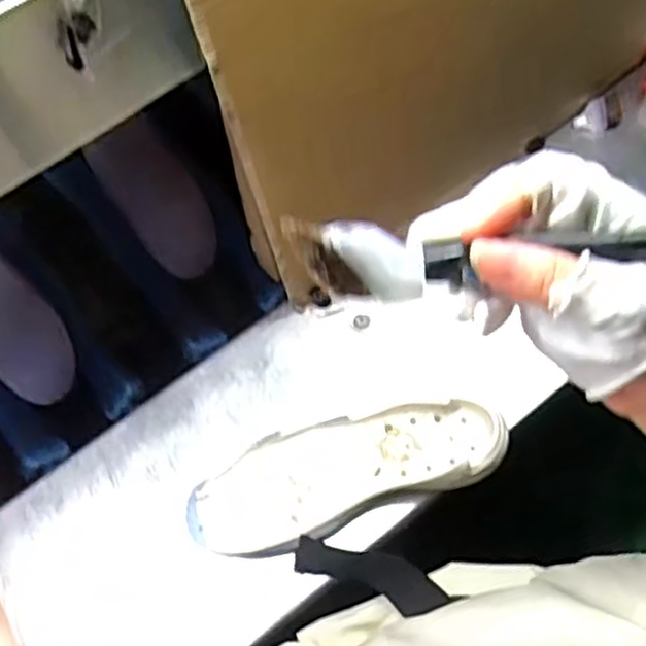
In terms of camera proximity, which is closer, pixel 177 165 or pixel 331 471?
pixel 331 471

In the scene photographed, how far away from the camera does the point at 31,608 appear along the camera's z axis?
665 millimetres

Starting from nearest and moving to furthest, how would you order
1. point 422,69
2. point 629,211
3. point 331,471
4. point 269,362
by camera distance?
1. point 629,211
2. point 422,69
3. point 331,471
4. point 269,362

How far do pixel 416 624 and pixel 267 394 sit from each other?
376 mm

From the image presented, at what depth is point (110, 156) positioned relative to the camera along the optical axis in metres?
0.831

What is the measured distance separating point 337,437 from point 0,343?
0.368 m

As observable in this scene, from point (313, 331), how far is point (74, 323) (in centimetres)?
25.3

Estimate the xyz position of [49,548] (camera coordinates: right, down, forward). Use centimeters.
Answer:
(-24.3, 20.2, 68.8)

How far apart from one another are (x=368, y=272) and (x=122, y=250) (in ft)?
2.021

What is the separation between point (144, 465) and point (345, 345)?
21.8 cm

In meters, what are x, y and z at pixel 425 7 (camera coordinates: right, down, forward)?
(0.071, -0.214, 0.542)

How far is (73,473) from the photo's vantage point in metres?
0.713

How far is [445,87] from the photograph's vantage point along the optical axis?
1.945 ft

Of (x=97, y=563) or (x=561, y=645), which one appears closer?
(x=561, y=645)

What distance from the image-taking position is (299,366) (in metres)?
0.738

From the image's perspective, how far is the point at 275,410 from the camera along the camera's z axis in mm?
720

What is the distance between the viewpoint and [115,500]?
70.4 centimetres

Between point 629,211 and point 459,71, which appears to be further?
point 459,71

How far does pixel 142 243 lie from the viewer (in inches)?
33.98

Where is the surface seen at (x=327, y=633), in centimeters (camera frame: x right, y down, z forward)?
(0.3, 22.1, 53.1)

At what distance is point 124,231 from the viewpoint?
0.862 metres

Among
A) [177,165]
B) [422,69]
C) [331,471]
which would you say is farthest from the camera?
[177,165]

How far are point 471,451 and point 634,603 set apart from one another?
0.352 meters
